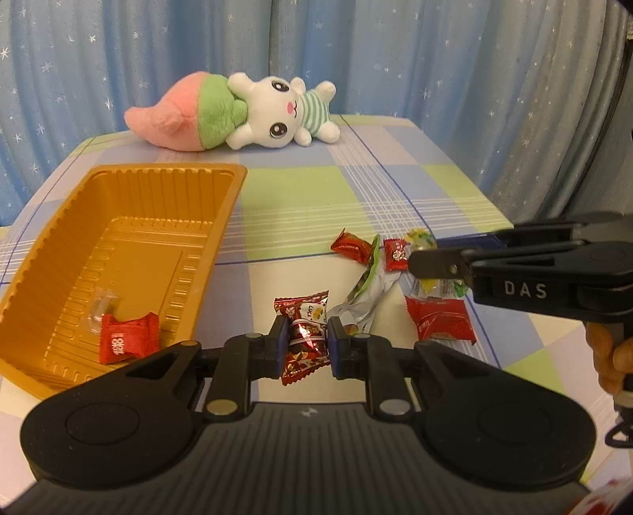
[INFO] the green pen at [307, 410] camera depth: No green pen in this image.
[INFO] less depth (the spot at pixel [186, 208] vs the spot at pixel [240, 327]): The spot at pixel [240, 327].
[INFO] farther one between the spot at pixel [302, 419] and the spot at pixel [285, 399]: The spot at pixel [285, 399].
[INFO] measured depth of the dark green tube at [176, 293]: No dark green tube in this image.
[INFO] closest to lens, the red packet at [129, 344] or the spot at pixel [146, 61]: The red packet at [129, 344].
